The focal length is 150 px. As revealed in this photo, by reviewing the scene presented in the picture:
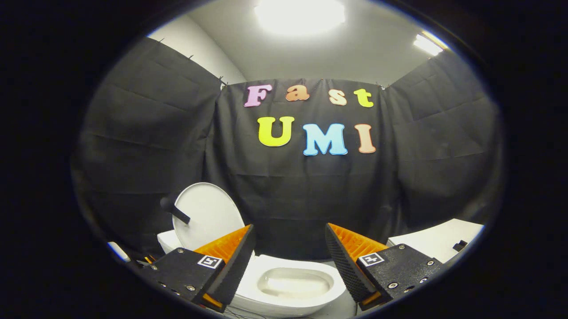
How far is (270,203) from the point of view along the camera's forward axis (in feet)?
3.660

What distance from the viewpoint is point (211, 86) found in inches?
44.38

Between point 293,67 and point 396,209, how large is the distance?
2608 mm

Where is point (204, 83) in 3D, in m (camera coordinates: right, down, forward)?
(-0.840, -0.918, 1.027)

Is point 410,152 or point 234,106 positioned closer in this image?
point 410,152

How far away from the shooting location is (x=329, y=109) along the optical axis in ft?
3.959

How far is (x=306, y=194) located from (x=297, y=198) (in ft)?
0.258

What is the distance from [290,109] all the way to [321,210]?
103.1 cm

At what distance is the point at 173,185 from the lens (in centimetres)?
83.1

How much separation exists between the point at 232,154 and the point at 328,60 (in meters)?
2.073

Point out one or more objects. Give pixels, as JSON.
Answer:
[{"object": "white toilet", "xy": [288, 288]}]

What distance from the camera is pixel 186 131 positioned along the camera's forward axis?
949 mm

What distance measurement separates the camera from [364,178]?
3.663 ft

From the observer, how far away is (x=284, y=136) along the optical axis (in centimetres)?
118.8

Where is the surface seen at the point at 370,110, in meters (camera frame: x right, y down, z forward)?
(0.793, -0.616, 1.187)

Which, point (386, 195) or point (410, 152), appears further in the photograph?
point (386, 195)

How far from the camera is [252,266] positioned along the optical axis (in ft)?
1.593
